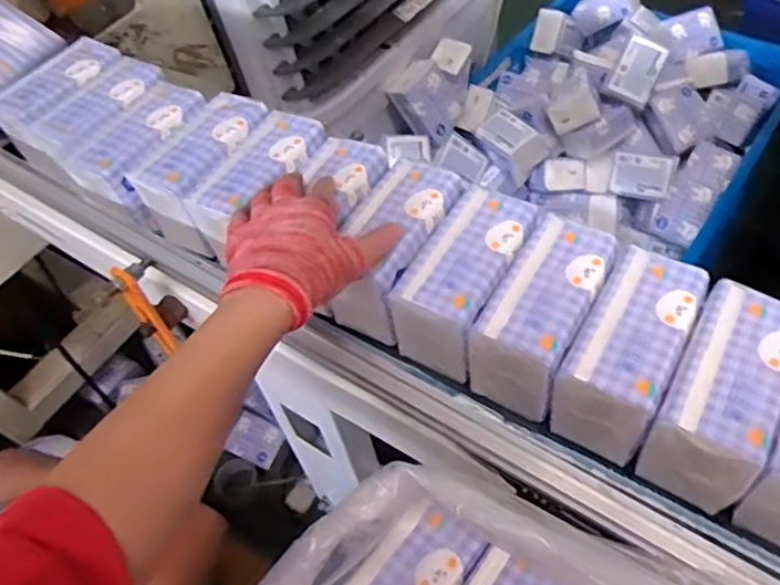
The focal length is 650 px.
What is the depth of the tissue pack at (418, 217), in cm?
52.8
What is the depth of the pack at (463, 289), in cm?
49.8
